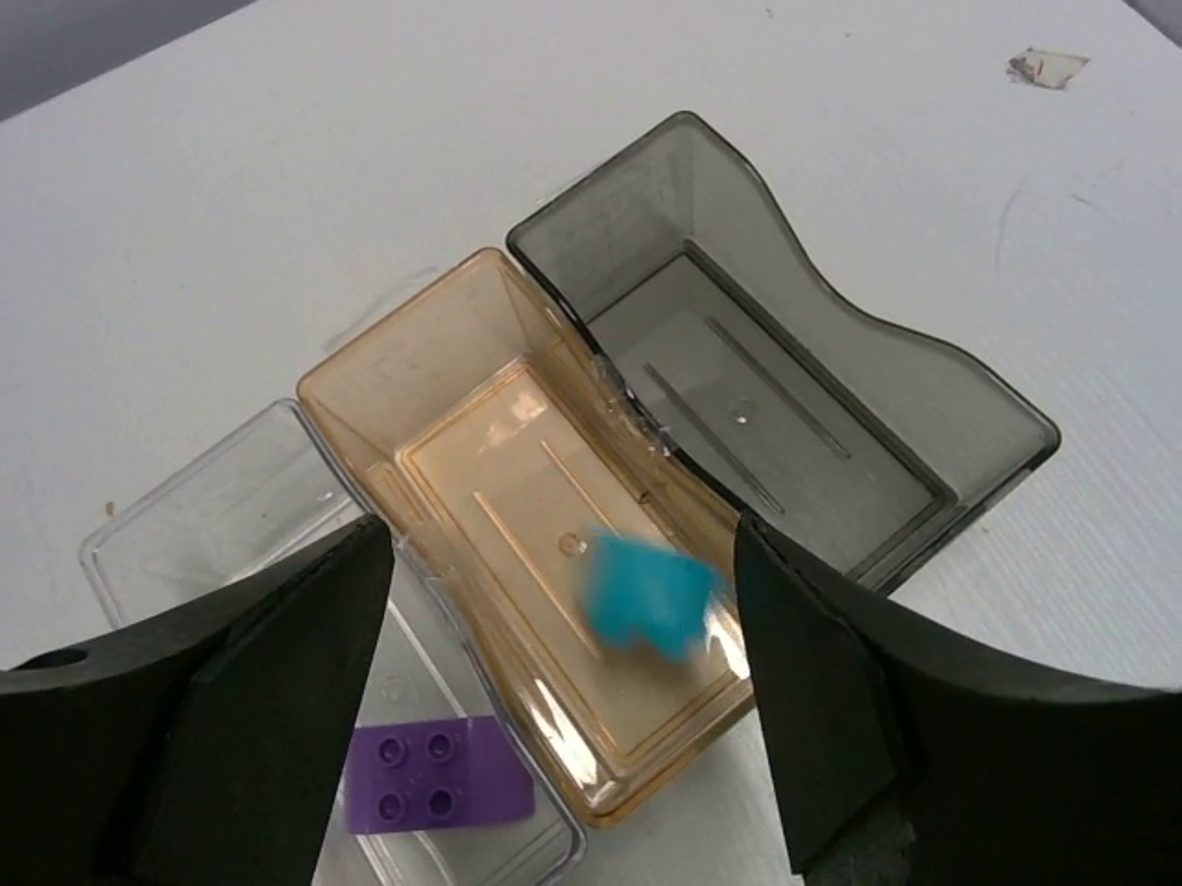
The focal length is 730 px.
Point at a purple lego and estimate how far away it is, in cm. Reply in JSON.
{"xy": [446, 774], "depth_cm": 22.3}
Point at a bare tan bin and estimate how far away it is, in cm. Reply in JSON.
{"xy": [470, 414], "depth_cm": 28.9}
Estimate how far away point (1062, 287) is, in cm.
27.6
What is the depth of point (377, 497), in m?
0.220
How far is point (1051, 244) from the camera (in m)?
0.283
